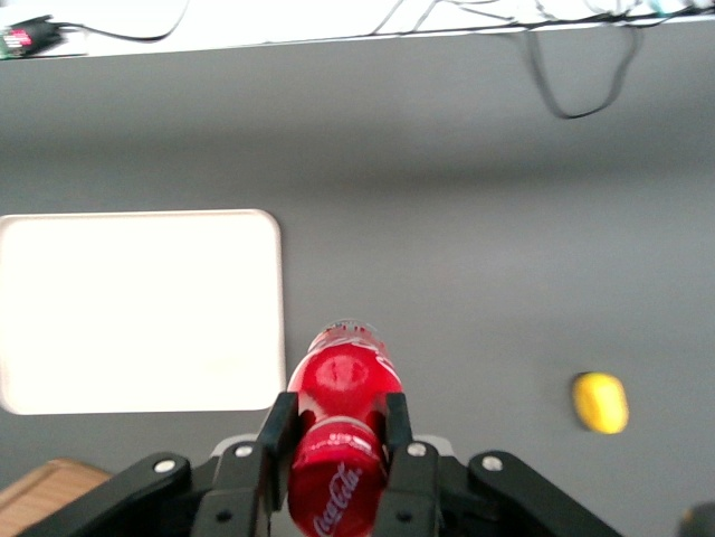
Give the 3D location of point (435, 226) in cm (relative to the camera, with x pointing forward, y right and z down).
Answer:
(57.1, 9.6, -5.6)

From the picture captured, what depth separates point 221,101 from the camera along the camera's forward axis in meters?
0.556

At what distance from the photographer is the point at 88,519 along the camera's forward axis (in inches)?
3.31

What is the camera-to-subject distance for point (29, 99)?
54.9 cm

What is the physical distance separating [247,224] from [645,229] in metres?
0.533

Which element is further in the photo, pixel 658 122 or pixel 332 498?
pixel 658 122

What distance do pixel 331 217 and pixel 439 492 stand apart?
0.500m

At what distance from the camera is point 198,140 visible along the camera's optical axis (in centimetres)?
55.8

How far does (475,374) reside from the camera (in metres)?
0.583

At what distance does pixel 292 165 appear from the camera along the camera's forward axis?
0.562 m

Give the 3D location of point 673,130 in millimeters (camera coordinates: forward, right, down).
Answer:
(570, 415, -186)

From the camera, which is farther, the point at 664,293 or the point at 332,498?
the point at 664,293

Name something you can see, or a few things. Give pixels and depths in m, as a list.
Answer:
- tray [140, 312]: 0.566 m
- coke bottle [342, 431]: 0.116 m

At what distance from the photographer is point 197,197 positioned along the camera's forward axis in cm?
56.1

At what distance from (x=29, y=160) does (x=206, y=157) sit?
0.750ft

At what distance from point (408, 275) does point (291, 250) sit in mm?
159

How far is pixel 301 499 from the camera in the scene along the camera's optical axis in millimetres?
112

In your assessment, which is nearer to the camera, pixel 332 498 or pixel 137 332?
pixel 332 498
